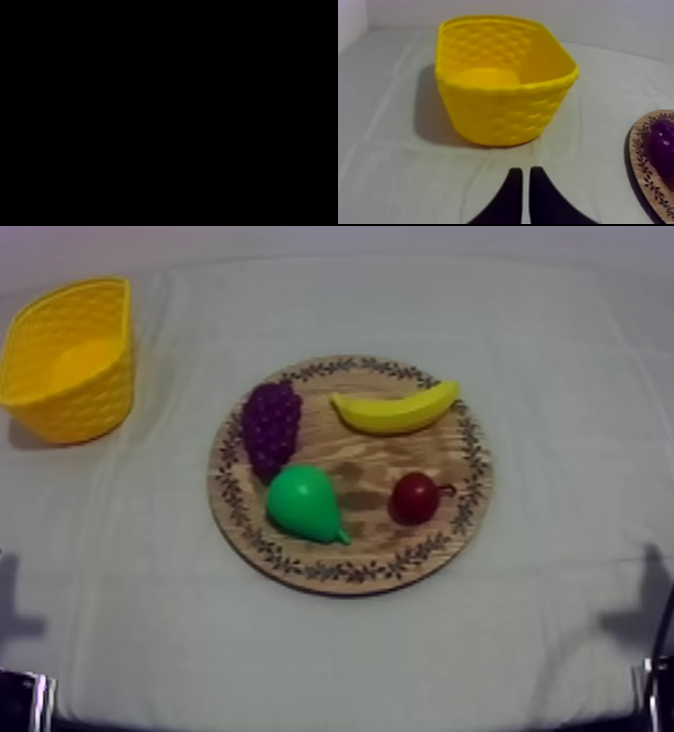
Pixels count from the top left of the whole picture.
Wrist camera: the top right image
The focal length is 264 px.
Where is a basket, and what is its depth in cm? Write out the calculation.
Position in the image: (505, 108)
Edges: (436, 81), (575, 81)
Apparent size = 575 - 436 = 139 px
Actual size ≈ 17.7 cm
Distance from the camera = focal length * actual size / apparent size = 264 * 17.7 / 139 = 33.6 cm
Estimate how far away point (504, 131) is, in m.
0.35
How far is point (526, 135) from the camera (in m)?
0.37
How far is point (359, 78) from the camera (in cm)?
46.2
